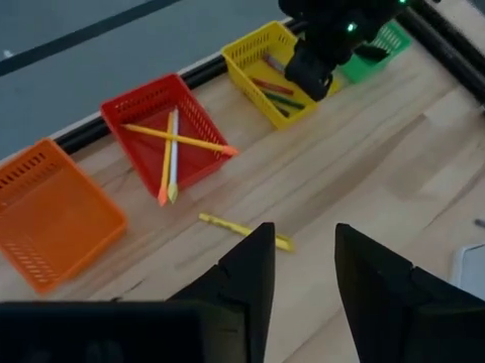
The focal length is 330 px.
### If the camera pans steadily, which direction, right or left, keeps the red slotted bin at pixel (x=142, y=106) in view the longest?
left

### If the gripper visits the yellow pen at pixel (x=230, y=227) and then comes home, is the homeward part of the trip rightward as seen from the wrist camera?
yes

